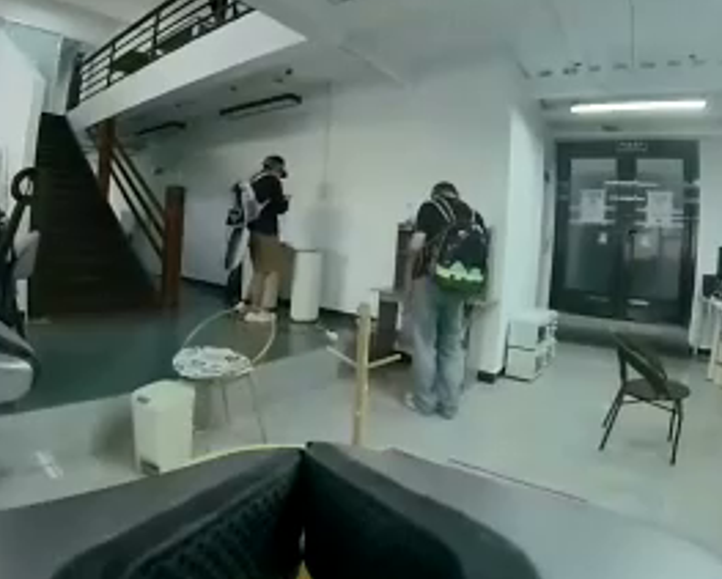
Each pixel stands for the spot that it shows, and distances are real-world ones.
As the crow flies, the spot at pixel (476,91) to the spot at pixel (561,196) is 8.3 ft.
As the crow flies, the spot at pixel (168,86) to the spot at pixel (300,4) is 7.3 ft.
As the crow flies, the spot at pixel (495,423) to the spot at pixel (149,39) is 19.2 ft.
Of the spot at pixel (300,4) and the spot at pixel (561,196), nearest the camera position is the spot at pixel (300,4).
